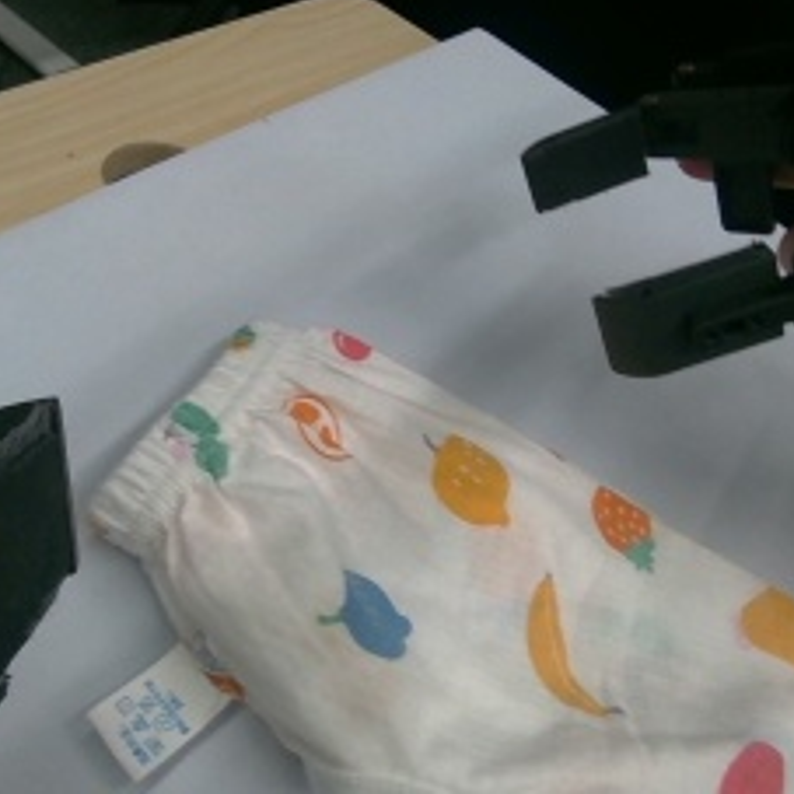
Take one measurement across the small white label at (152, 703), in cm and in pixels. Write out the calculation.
Actual span ≈ 2.1 cm
Edges: (133, 679), (186, 744)
Apparent span = sqrt((186 - 133)^2 + (744 - 679)^2) = 84 px
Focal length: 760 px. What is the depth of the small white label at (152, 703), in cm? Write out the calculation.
Depth = focal length * actual span / apparent span = 760 * 2.1 / 84 = 19.0 cm
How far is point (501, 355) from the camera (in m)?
0.31
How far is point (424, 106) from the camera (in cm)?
40.7
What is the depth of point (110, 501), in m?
0.20
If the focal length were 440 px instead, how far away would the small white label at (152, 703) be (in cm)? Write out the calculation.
Depth = focal length * actual span / apparent span = 440 * 2.1 / 84 = 11.0 cm
